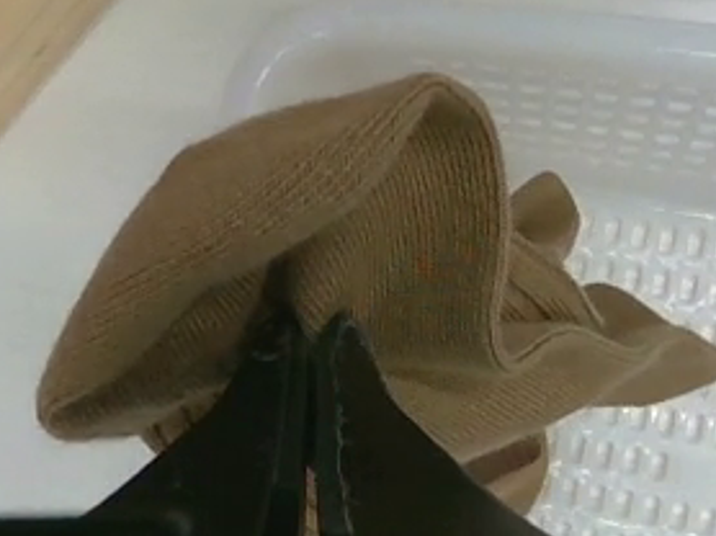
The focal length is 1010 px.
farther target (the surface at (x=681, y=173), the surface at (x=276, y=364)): The surface at (x=681, y=173).
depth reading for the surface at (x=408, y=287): 6 inches.
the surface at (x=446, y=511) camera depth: 3 inches.
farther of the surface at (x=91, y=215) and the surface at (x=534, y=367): The surface at (x=91, y=215).
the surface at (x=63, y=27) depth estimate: 15 inches.
